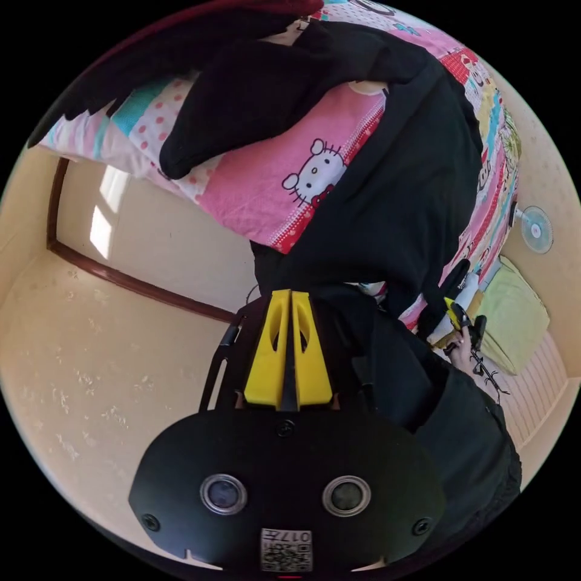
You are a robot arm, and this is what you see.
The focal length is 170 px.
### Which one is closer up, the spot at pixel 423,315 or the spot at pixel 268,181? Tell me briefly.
Closer: the spot at pixel 268,181

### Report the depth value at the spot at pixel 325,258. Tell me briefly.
About 0.204 m from the camera.

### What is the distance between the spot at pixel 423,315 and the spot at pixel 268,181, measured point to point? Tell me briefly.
About 0.620 m, straight-line.

